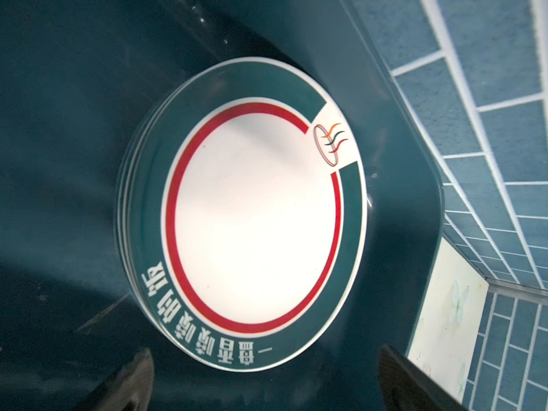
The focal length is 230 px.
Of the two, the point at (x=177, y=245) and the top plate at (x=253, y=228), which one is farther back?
top plate at (x=253, y=228)

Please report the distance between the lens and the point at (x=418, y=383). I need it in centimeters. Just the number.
6.8

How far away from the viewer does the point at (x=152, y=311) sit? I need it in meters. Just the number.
0.103

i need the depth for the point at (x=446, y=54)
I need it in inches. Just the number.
6.7

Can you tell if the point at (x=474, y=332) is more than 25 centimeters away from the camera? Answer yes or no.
yes

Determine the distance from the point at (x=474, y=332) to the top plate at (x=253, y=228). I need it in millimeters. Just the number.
759

